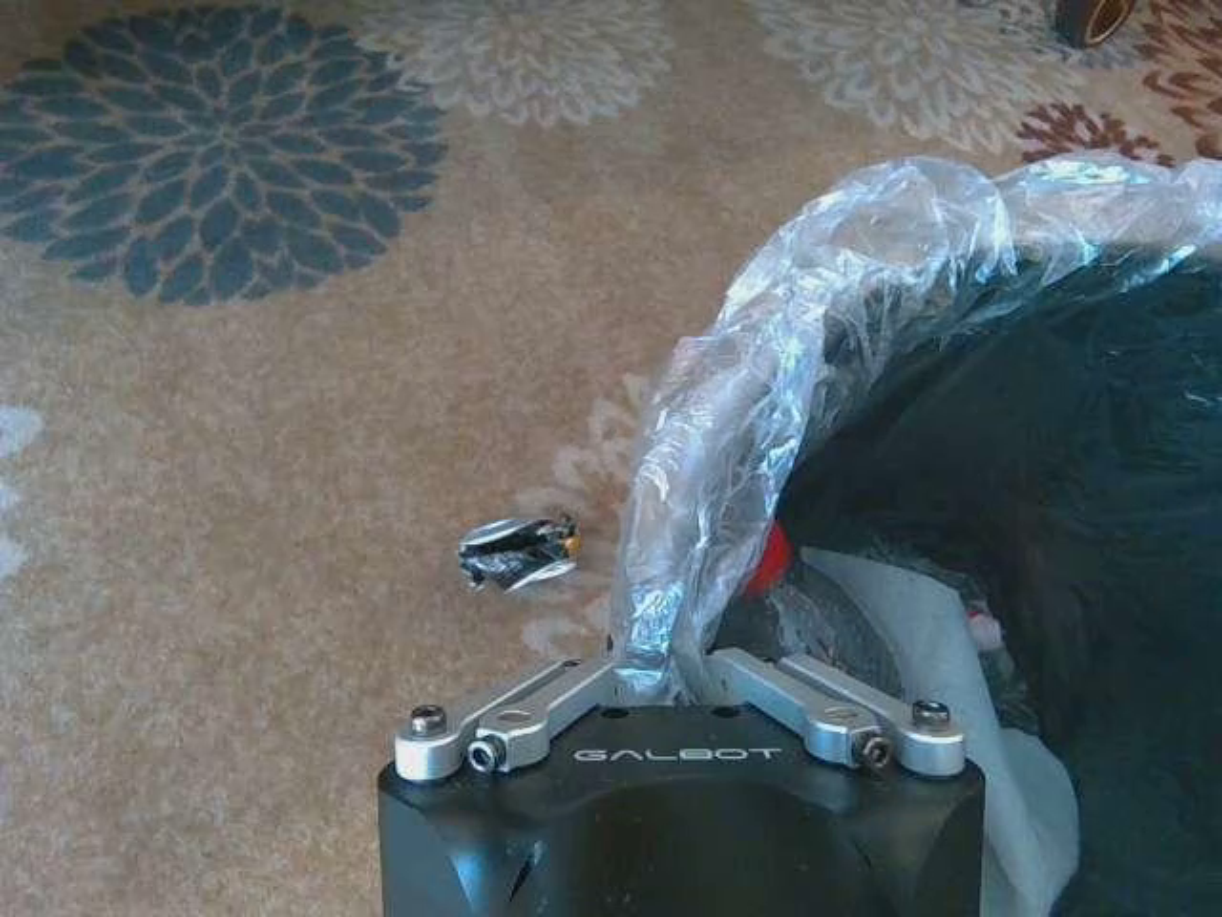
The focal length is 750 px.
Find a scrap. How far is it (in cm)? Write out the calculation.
Position in the image: (518, 551)
Edges: (459, 557), (577, 552)
Span in pixels = sqrt((577 - 459)^2 + (557 - 552)^2) = 118 px
True span: about 7.6 cm
Depth = focal length * true span / span in pixels = 750 * 7.6 / 118 = 48.3 cm
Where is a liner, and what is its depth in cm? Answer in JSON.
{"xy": [802, 344], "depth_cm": 16.6}
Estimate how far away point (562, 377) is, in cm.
60.6
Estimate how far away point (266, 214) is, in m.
0.63
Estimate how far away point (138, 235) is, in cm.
60.0
